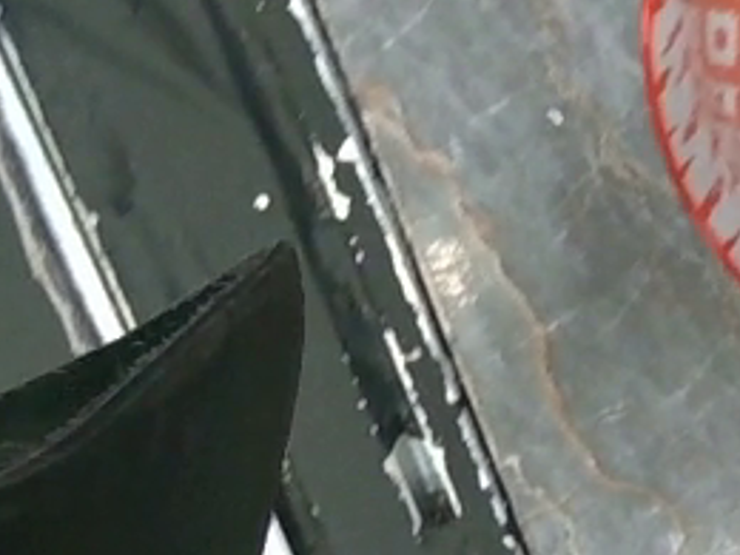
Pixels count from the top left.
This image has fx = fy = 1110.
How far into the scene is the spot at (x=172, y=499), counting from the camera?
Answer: roughly 10.3 centimetres
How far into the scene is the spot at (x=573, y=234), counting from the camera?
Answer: roughly 22.5 centimetres
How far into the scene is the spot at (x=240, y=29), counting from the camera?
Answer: roughly 22.2 centimetres
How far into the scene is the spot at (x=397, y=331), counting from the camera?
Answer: roughly 23.7 centimetres
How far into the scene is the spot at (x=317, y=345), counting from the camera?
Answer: roughly 24.0 centimetres
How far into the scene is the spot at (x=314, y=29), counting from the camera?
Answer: roughly 22.1 centimetres
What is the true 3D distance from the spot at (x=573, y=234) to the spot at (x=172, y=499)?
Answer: roughly 13.8 centimetres
